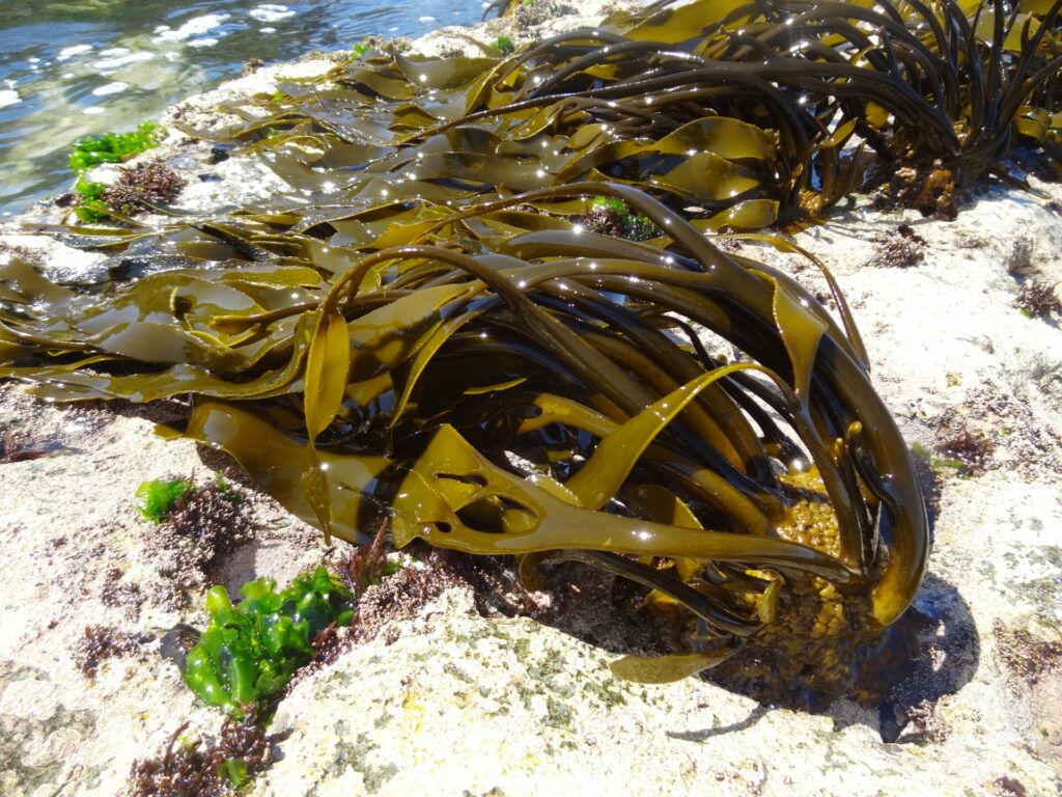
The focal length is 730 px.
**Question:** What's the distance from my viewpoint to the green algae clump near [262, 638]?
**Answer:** Approx. 52.0 centimetres

